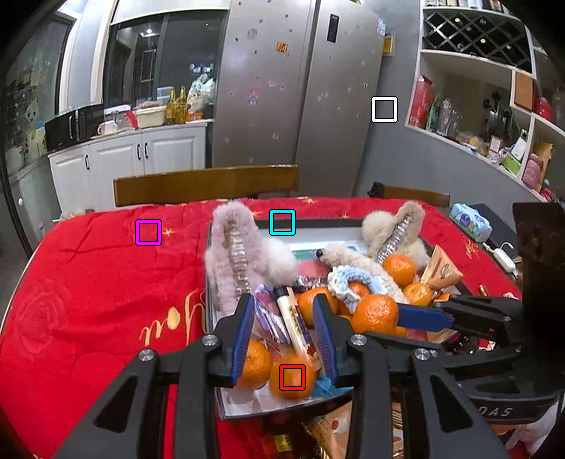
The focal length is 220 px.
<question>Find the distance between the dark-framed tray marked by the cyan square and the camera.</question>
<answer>0.277 metres</answer>
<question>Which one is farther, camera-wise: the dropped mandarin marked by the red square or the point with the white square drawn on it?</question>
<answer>The point with the white square drawn on it</answer>
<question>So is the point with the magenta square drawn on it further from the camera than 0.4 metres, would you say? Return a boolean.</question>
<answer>False</answer>
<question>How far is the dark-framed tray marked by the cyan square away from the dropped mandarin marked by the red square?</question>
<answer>0.194 metres</answer>
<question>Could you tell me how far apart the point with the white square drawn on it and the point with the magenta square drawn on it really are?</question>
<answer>1.356 metres</answer>
